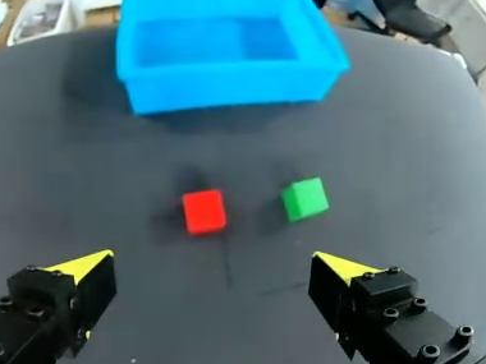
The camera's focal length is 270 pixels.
Comparing the blue plastic box at (205, 41) and the red cube at (205, 213), the physically smaller object is the red cube.
The side of the image the red cube at (205, 213) must move toward to reach the green cube at (305, 198) is the right.
In the camera's frame, moving the green cube at (305, 198) to where the blue plastic box at (205, 41) is takes 9.1 centimetres to the left, 18.4 centimetres up and 9.5 centimetres forward.
Pushing the red cube at (205, 213) to the blue plastic box at (205, 41) moves it, in depth from the camera, farther
The vertical direction in the picture that takes the blue plastic box at (205, 41) to the red cube at (205, 213) is down.
